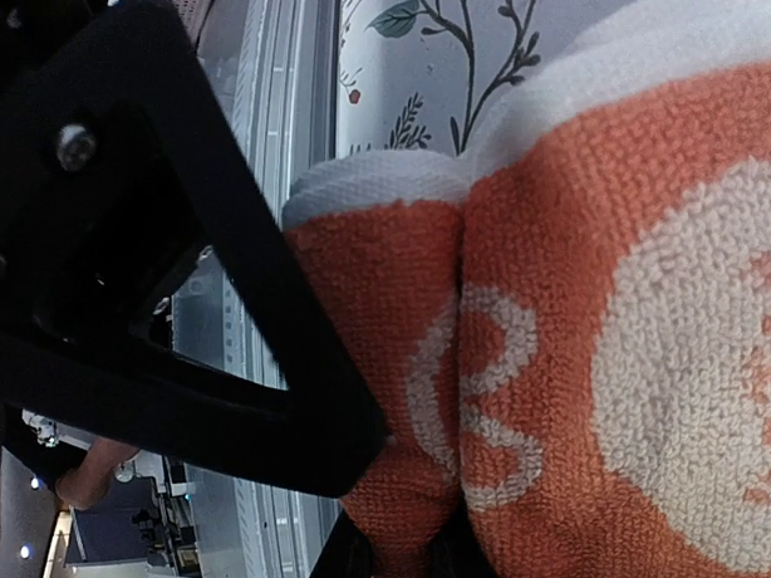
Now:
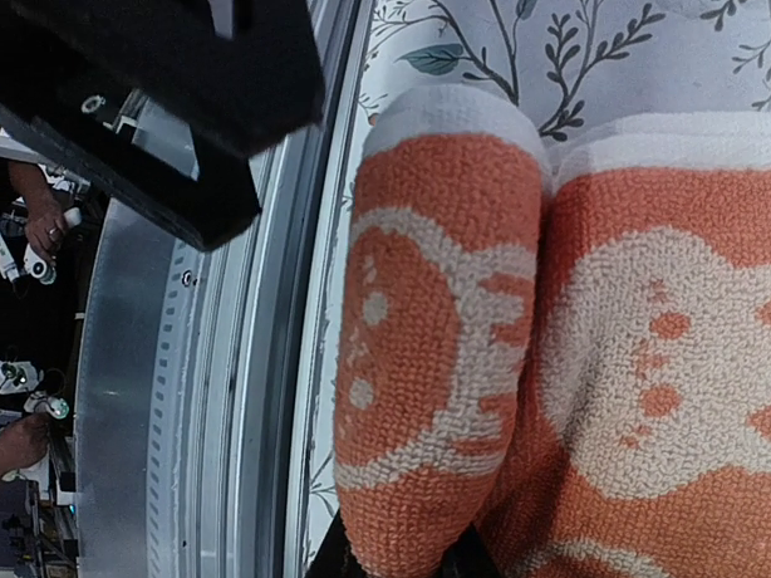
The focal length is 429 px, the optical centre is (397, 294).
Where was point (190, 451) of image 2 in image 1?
hidden
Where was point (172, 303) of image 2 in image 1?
[229, 301]
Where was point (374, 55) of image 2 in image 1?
[347, 29]
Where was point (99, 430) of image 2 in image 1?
hidden
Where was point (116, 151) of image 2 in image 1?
moved
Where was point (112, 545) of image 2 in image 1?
[217, 529]
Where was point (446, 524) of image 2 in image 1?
moved
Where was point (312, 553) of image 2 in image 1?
hidden
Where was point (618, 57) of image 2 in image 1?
out of view
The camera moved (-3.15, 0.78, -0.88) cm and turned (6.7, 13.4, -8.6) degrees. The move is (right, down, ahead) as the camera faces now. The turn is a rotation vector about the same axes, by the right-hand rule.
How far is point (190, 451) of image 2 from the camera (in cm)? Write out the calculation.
In image 1: hidden, so can't triangulate
Depth by eye ≈ 20.1 cm
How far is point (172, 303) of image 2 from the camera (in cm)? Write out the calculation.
In image 1: (229, 301)
Lens distortion: too large to triangulate
Depth by eye ≈ 25.0 cm
